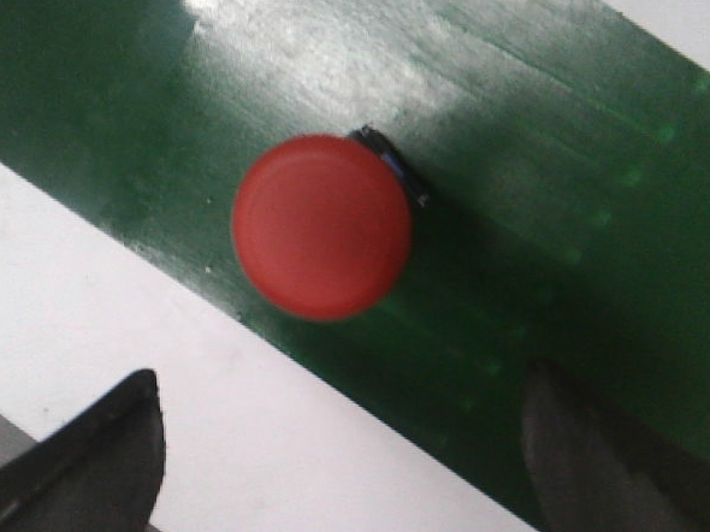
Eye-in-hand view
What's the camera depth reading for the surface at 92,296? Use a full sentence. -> The camera is separated from the surface at 92,296 by 292 mm.
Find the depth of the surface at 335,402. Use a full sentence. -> The picture puts the surface at 335,402 at a depth of 288 mm.
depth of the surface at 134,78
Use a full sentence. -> The camera's distance to the surface at 134,78 comes out to 198 mm.
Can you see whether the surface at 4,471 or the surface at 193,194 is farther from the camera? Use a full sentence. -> Checking the surface at 4,471 against the surface at 193,194, the farther from the camera turns out to be the surface at 193,194.
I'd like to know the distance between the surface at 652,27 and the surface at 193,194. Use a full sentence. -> A straight line from the surface at 652,27 to the surface at 193,194 would be 185 mm long.
